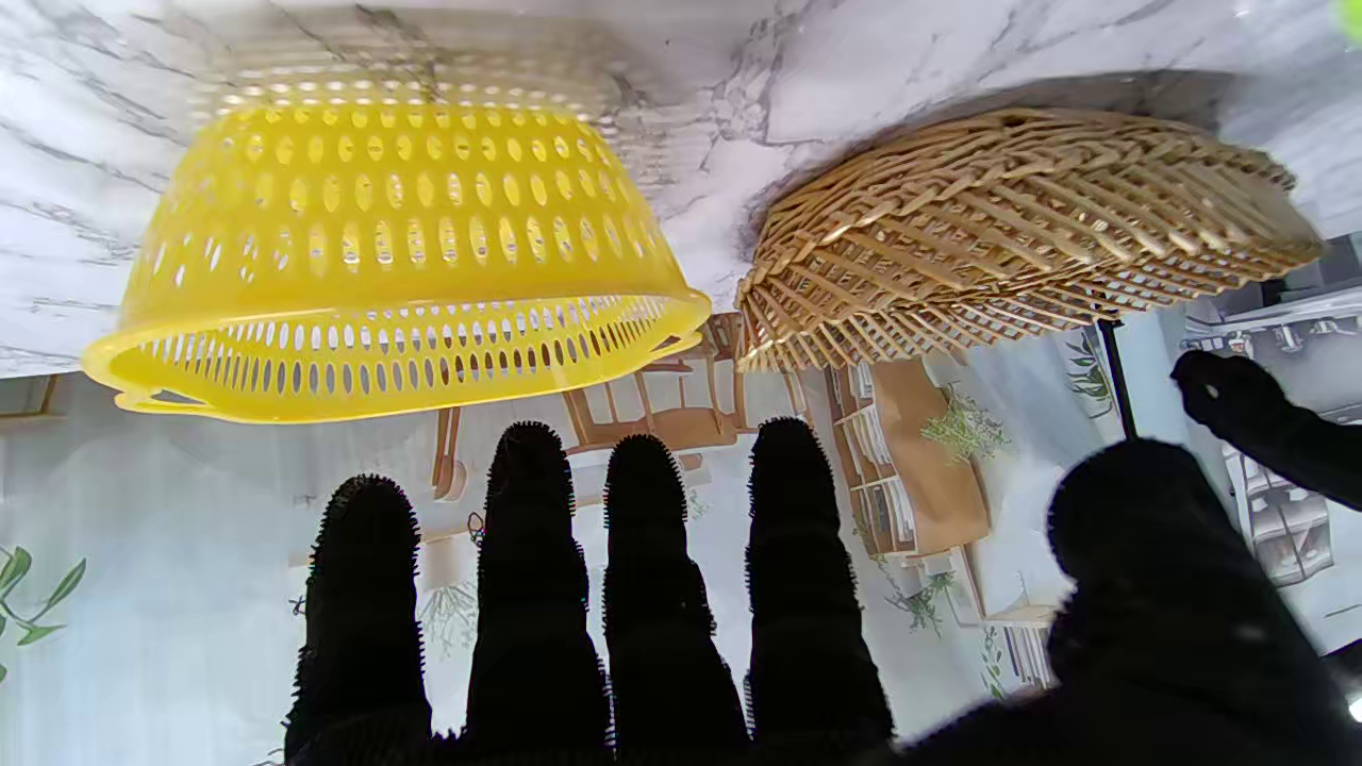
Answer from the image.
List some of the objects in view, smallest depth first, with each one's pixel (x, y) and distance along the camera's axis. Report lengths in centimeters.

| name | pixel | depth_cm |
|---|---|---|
| yellow plastic basket | [346, 262] | 12.8 |
| brown wicker basket | [990, 228] | 21.0 |

